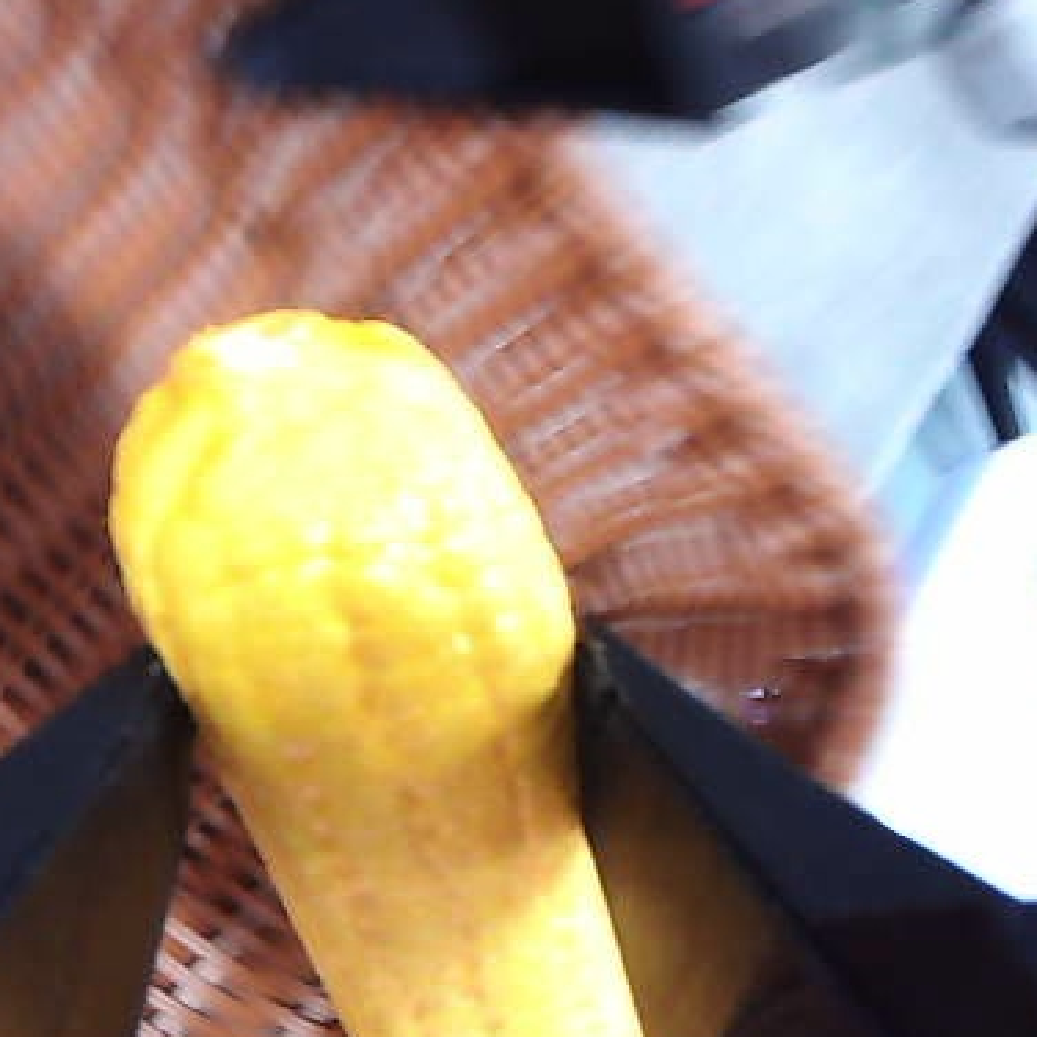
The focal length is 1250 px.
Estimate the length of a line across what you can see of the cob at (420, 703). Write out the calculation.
True size: about 4.0 cm
Edge pixels: (233, 798), (573, 627)
Apparent size = sqrt((573 - 233)^2 + (798 - 627)^2) = 381 px
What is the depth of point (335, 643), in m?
0.12
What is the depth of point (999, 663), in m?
0.40
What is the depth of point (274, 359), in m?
0.12
